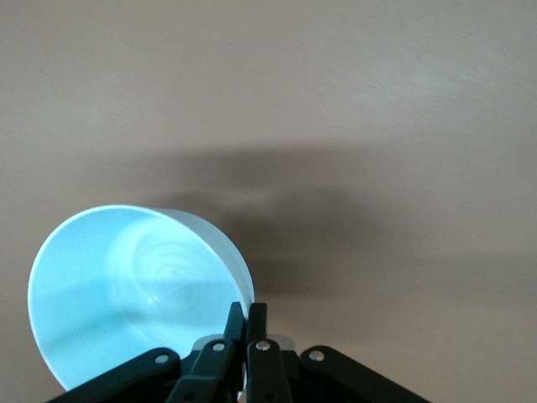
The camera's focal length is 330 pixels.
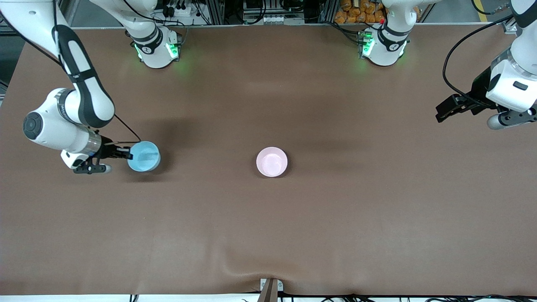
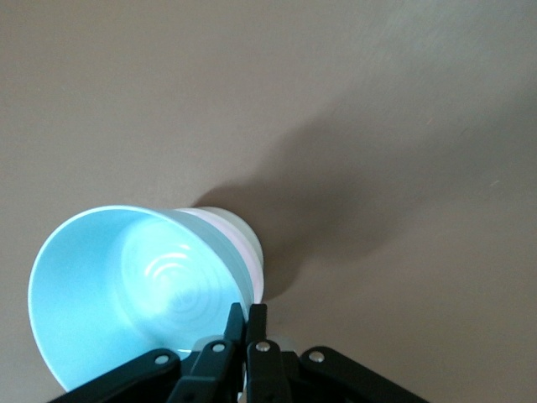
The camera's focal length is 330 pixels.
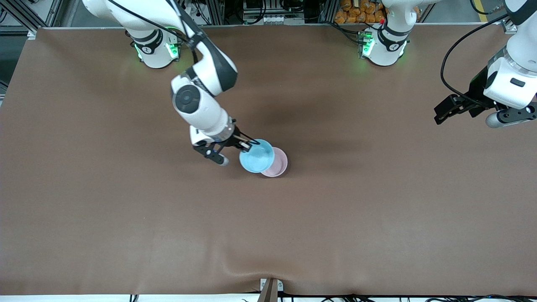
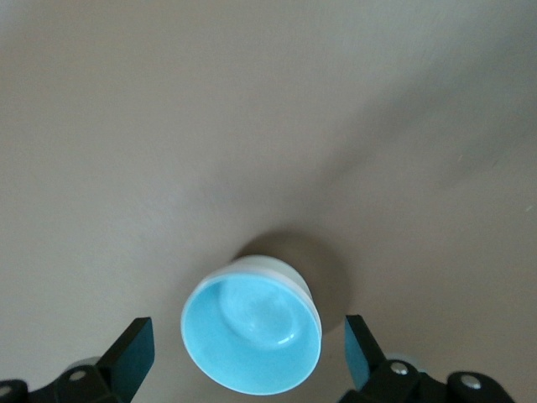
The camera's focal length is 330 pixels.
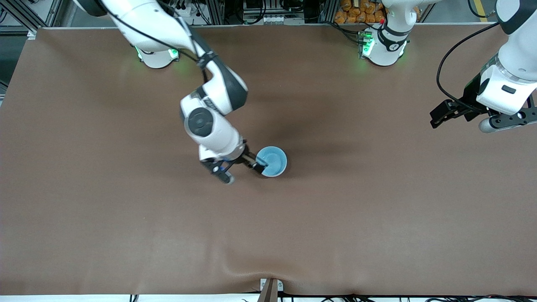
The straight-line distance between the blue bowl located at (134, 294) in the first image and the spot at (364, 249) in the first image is 15.4 centimetres.
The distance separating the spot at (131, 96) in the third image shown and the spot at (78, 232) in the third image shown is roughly 17.1 centimetres.
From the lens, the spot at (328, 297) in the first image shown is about 23.0 centimetres away.
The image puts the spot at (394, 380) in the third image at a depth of 29.8 centimetres.
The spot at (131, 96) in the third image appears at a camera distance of 28.9 centimetres.
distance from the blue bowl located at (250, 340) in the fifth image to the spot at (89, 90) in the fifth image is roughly 27.4 centimetres
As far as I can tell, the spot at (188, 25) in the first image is 20.7 centimetres from the camera.
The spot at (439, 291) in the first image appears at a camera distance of 21.4 centimetres.
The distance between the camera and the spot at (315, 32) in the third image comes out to 24.6 centimetres.
